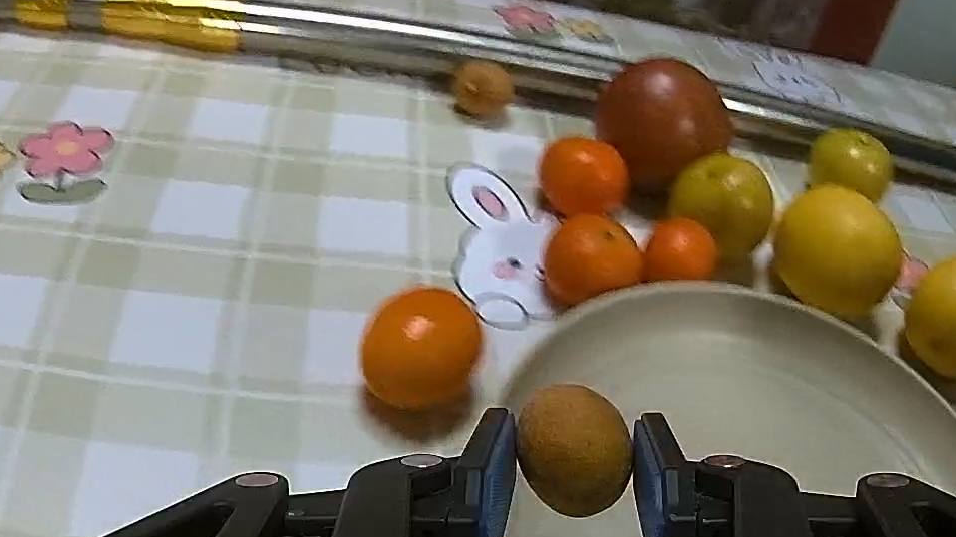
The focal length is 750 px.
Ignoring the half of the frame that the part of the cream plate near <746, 372> is missing from, which half remains to look at, right or left?
Right
For someone standing across from the camera and looking straight back at it, is the small brown fruit near <574, 449> to the right or left of the orange near <423, 336>?
Left
Slicing the image top to bottom at a point between the small brown fruit near <574, 449> and the orange near <423, 336>, would the small brown fruit near <574, 449> be in the right or left half?
Right
For the longest reach from an image edge to the cream plate near <746, 372>, should the arm enter from the left or right edge?
Left
If y coordinates were measured upward from the bottom edge of the photo, which of the orange near <423, 336> or the small brown fruit near <574, 449> would have the smaller y?
The small brown fruit
If a gradient fades the image to black at its bottom edge, which of the orange near <423, 336> or the small brown fruit near <574, 449> would be dimmed more?
The small brown fruit
